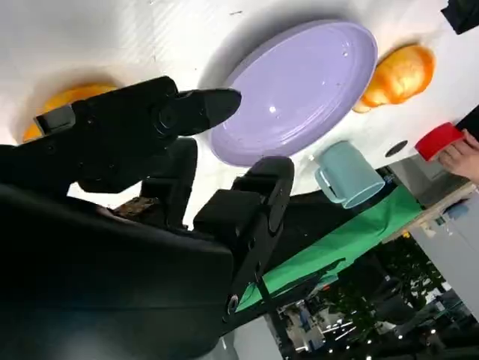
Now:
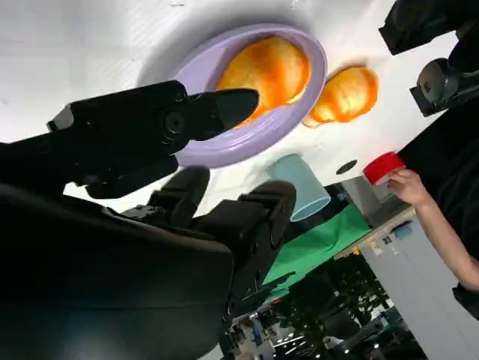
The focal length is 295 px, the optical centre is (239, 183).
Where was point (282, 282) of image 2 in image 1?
[331, 269]
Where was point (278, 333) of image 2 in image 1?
[325, 319]
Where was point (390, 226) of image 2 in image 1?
[443, 206]
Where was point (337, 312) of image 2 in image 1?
[390, 297]
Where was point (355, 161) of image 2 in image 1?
[406, 142]
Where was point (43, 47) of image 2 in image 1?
[119, 70]
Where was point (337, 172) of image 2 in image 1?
[387, 155]
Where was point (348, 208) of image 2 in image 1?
[397, 190]
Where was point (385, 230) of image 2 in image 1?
[437, 210]
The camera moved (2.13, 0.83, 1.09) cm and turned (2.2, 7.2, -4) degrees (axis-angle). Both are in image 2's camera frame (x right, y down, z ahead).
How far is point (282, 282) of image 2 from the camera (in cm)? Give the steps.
In image 1: (331, 269)
Lens distortion: small
Corrected for the turn = (331, 269) rotated by (-2.2, -7.2, 4) degrees = (286, 284)
Disparity in x = 286 - 282 = 4 px, too small to triangulate
Depth by eye ≈ 122.2 cm
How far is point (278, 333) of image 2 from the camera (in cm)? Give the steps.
In image 1: (325, 319)
Lens distortion: small
Corrected for the turn = (325, 319) rotated by (-2.2, -7.2, 4) degrees = (277, 334)
Disparity in x = 277 - 278 = -1 px, too small to triangulate
Depth by eye ≈ 402.6 cm
